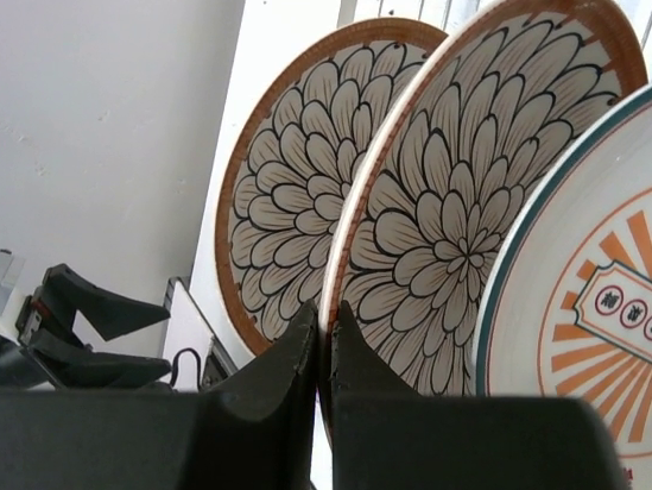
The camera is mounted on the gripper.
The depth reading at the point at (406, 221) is one hundred seventy-five millimetres.
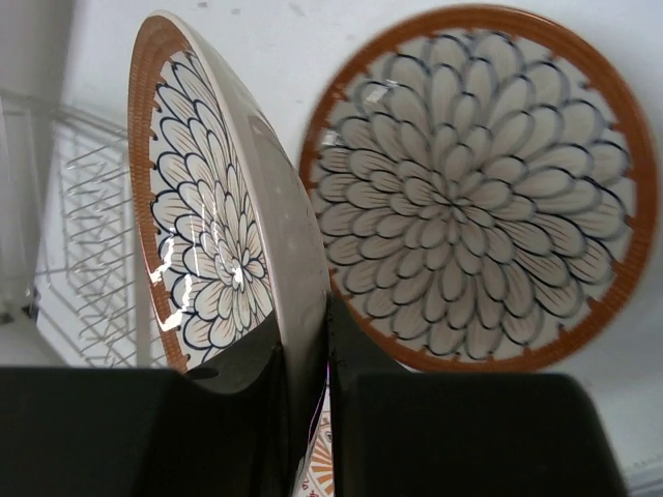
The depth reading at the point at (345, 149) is two hundred eighty millimetres.
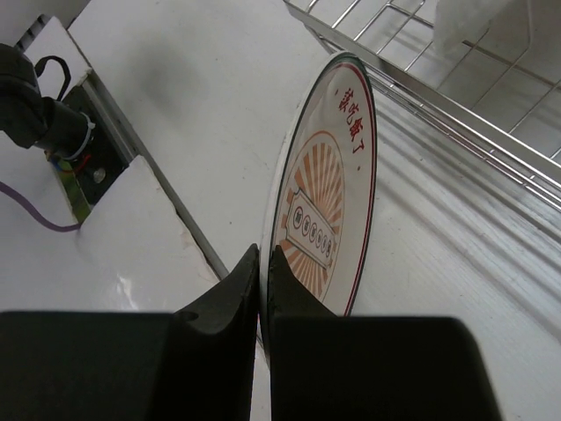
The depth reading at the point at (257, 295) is ninety-two millimetres.
